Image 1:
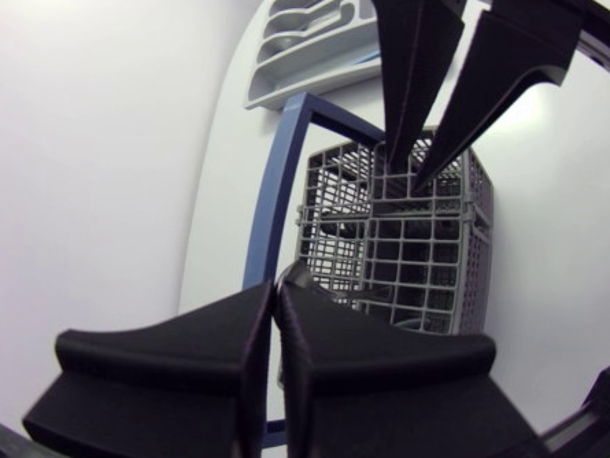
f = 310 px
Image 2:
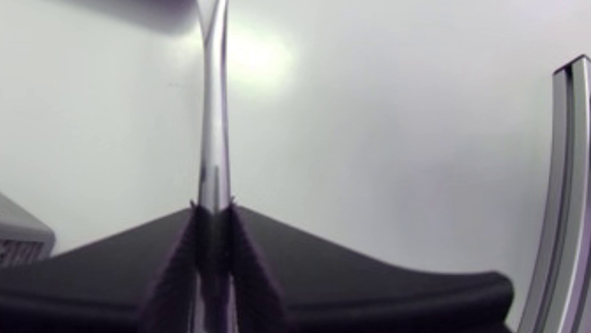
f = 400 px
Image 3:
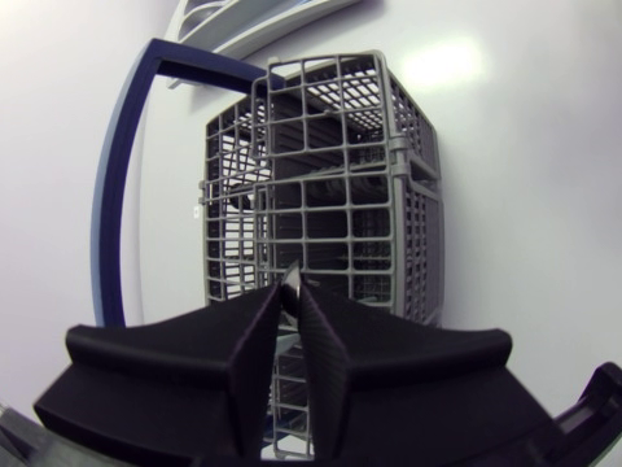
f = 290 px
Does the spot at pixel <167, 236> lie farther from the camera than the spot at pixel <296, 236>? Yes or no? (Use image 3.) Yes.
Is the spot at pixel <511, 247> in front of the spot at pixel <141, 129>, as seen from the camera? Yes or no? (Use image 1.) Yes.
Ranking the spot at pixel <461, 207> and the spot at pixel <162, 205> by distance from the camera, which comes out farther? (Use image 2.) The spot at pixel <461, 207> sits farther back.
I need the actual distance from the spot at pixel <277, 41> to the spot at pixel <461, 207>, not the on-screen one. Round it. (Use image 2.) Around 15 centimetres.
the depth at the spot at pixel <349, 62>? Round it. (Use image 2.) That's 23 centimetres.
